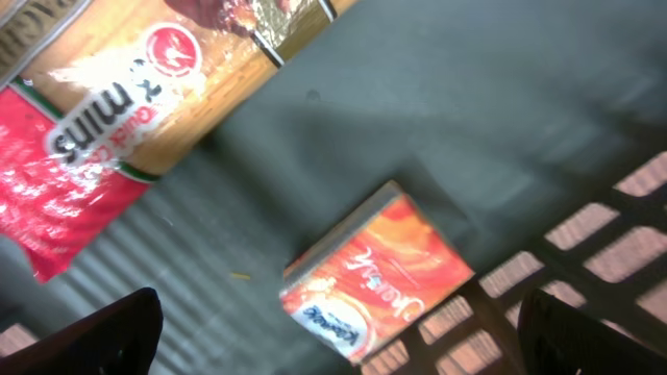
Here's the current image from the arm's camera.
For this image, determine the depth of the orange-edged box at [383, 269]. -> 14.9 centimeters
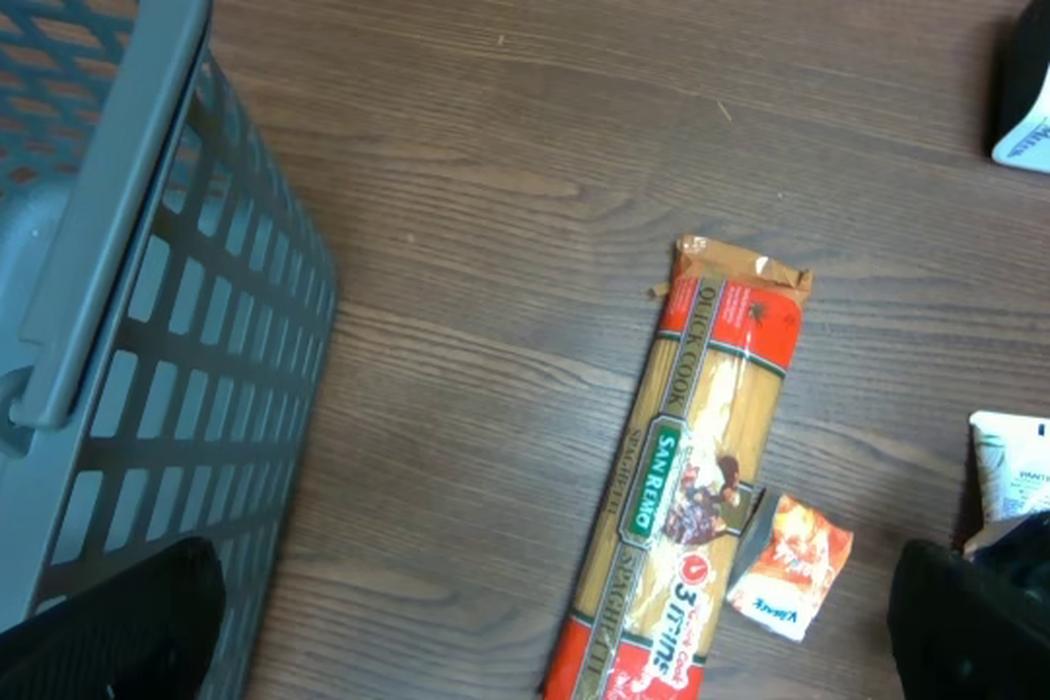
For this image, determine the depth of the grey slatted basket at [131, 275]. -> 16.3 centimeters
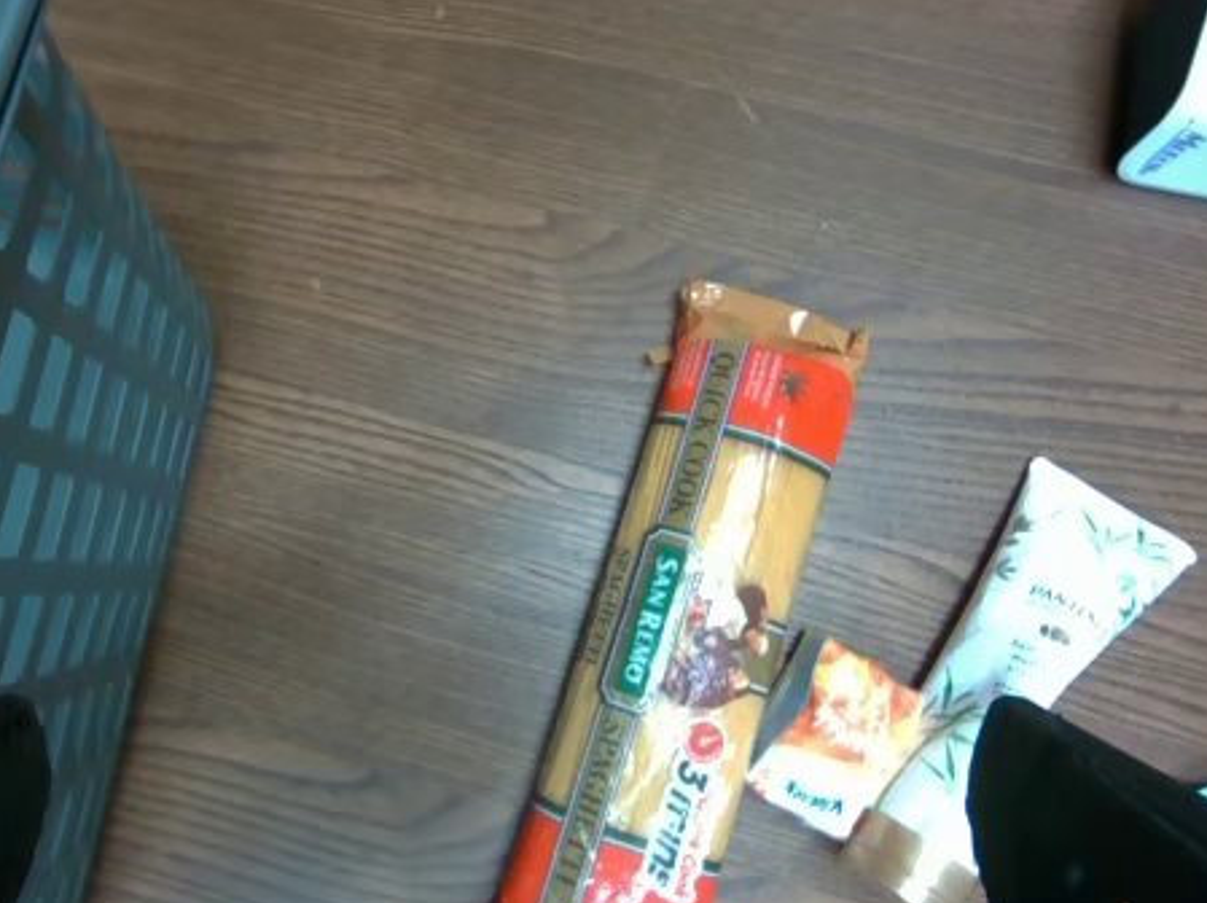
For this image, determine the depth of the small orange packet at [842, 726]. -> 37.1 centimeters
